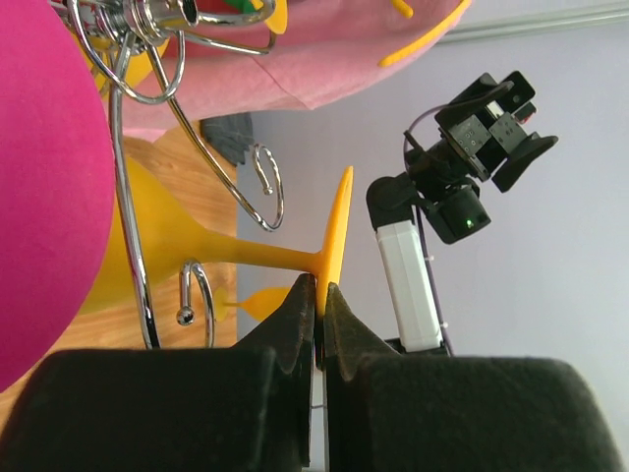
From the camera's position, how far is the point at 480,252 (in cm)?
83.9

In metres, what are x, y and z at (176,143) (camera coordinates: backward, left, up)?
(-0.691, 0.261, 0.174)

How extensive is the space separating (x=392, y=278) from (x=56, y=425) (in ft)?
1.67

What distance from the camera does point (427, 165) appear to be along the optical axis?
0.50m

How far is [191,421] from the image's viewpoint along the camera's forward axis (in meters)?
0.03

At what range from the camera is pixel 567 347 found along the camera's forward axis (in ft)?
2.56

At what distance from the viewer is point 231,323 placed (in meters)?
0.88

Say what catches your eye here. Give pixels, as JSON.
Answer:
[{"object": "chrome wine glass rack", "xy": [135, 246]}]

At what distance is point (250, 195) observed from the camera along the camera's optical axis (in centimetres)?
95.7

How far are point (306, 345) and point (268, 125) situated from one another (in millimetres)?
950

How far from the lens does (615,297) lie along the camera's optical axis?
766mm

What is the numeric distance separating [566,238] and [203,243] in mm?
861

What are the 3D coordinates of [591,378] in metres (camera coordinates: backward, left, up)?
(-0.765, -0.547, -0.280)

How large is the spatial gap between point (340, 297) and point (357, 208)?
0.80 meters

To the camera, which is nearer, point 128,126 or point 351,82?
point 351,82

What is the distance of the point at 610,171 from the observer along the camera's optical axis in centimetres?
78.6

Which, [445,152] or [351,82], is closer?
[351,82]

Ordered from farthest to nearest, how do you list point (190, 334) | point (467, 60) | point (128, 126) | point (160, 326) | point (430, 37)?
point (467, 60) > point (190, 334) > point (160, 326) > point (128, 126) > point (430, 37)
